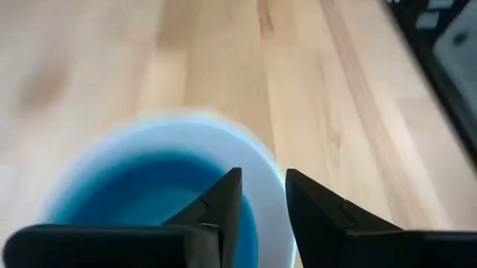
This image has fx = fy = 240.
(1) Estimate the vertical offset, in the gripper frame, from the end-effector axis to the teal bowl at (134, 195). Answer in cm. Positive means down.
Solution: 3.4
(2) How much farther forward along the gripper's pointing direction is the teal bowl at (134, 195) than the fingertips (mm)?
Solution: 37
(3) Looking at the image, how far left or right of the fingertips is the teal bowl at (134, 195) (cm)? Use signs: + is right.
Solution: -7.9
